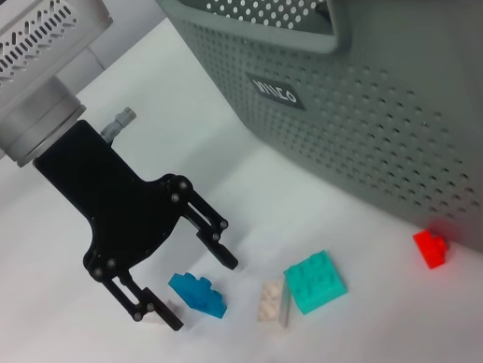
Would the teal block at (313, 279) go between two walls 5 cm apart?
Yep.
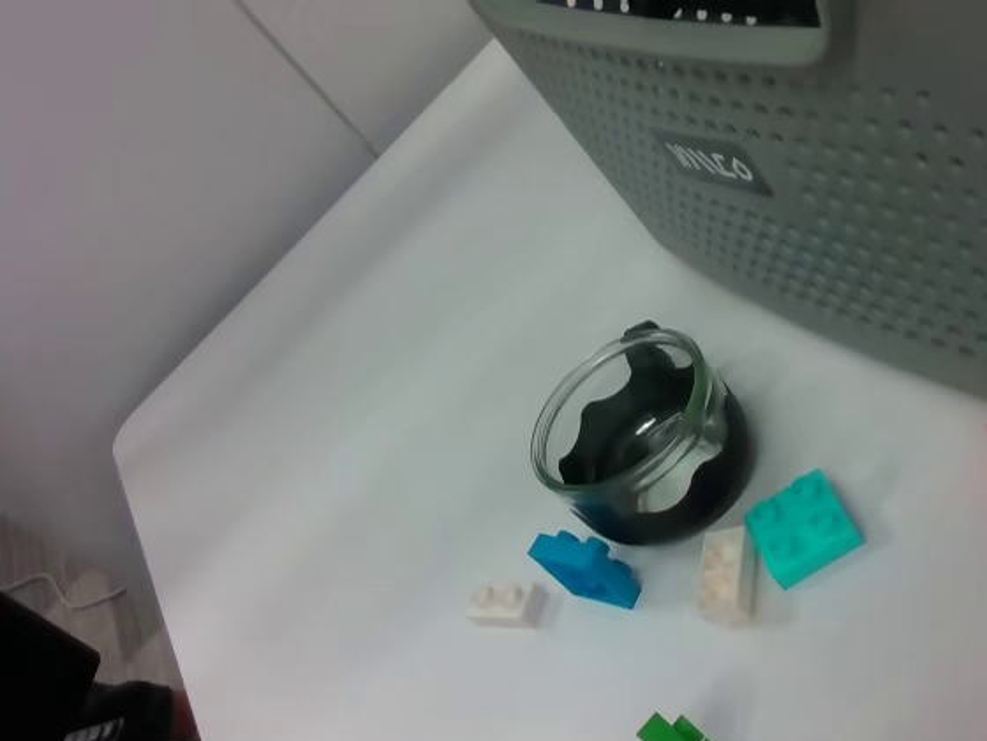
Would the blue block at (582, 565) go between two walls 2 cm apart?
Nope.
